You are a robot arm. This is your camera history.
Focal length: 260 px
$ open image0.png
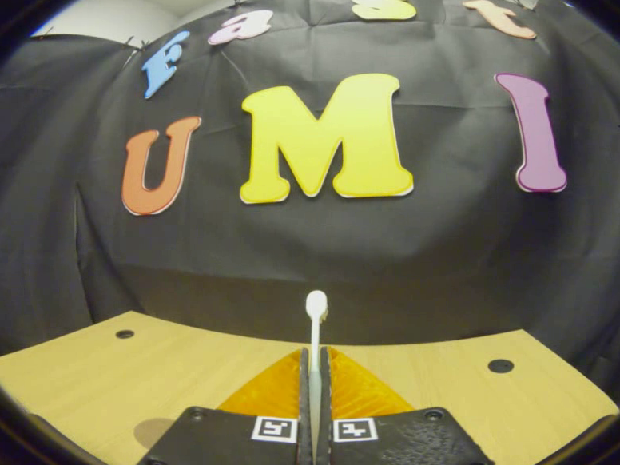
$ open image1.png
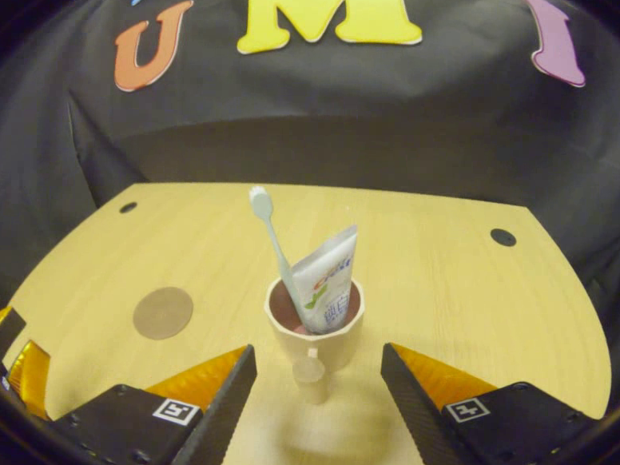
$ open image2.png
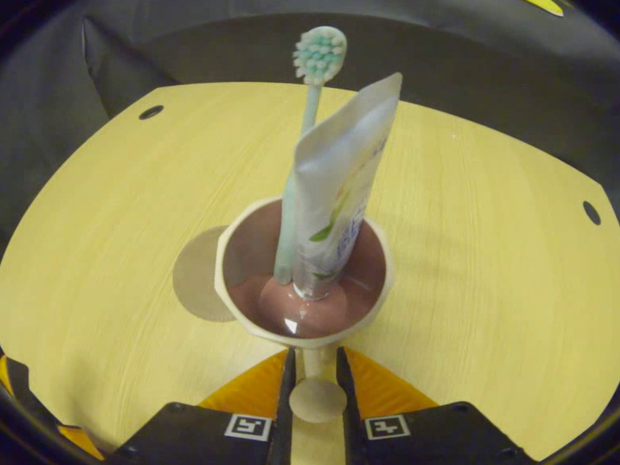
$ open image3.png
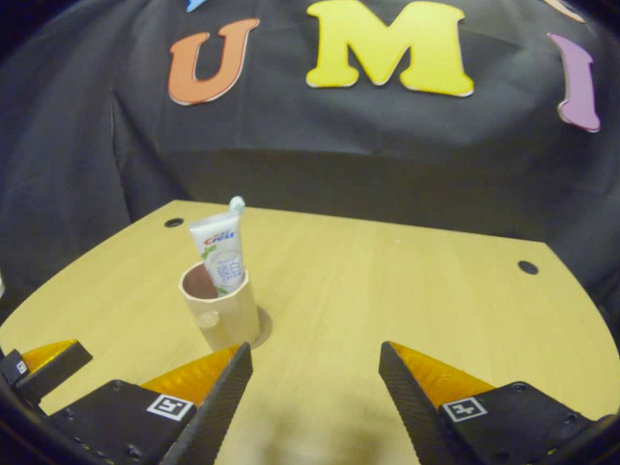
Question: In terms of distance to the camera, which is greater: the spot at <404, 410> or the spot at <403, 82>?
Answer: spot at <403, 82>

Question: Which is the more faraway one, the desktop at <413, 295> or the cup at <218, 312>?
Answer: desktop

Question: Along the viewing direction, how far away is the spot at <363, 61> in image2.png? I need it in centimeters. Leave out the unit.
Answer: 30.9

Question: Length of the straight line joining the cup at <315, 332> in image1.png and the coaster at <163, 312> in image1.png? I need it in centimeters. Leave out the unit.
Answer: 23.7

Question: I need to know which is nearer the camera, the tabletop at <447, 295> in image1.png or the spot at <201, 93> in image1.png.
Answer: tabletop at <447, 295> in image1.png

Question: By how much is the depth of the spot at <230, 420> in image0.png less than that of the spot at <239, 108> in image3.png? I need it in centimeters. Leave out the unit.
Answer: 44.4

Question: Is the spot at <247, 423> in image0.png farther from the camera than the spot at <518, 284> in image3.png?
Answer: no

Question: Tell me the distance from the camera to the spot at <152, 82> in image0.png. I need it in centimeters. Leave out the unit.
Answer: 68.4

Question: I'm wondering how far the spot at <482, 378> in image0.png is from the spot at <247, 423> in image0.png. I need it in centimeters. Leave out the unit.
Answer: 45.3

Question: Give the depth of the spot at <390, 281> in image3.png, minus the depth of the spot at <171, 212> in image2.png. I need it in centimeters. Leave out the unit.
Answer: 14.4

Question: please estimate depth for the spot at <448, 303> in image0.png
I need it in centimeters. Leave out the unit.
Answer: 44.0

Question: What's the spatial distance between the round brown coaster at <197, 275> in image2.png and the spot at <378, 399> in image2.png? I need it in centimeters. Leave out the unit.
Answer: 18.5

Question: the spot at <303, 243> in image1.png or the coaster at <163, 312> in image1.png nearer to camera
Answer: coaster at <163, 312> in image1.png

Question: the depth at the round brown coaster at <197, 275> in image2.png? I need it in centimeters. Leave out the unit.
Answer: 21.1

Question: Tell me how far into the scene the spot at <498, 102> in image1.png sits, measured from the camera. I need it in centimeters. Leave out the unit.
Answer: 30.2

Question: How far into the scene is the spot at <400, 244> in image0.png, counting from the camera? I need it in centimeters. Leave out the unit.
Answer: 44.9

